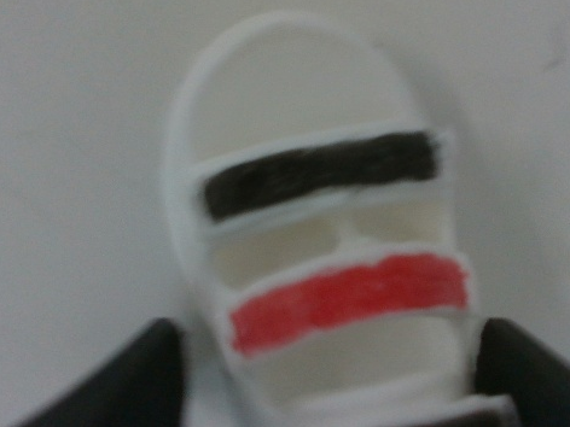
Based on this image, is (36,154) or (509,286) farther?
(509,286)

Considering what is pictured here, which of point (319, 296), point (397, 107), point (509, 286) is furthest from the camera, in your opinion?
point (509, 286)

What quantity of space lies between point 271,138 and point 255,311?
3.6cm

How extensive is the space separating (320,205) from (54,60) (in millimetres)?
66

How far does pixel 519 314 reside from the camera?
0.149 meters

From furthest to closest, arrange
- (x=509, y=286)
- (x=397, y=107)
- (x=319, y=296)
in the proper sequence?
(x=509, y=286), (x=397, y=107), (x=319, y=296)

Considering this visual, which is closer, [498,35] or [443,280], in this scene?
[443,280]

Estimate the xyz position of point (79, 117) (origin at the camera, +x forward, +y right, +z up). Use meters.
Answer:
(0.122, -0.045, 0.021)

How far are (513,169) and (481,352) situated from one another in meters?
0.053

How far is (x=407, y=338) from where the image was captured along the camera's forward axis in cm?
11.1

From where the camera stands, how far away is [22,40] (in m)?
0.116

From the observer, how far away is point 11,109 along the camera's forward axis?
118mm

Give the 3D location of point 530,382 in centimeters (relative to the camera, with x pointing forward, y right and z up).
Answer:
(9.2, 4.2, -2.9)

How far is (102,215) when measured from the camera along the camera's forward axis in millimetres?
125

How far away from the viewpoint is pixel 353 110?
118 millimetres

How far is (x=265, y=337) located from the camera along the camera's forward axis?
0.338ft

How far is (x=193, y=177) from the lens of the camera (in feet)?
0.358

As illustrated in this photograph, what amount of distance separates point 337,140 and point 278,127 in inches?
0.56

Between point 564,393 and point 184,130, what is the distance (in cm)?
8.7

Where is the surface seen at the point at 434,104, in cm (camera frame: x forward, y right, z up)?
(13.3, 3.7, 2.7)

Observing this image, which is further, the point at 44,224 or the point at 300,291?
the point at 44,224

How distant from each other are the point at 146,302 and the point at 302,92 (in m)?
0.061

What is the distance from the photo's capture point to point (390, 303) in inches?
4.04
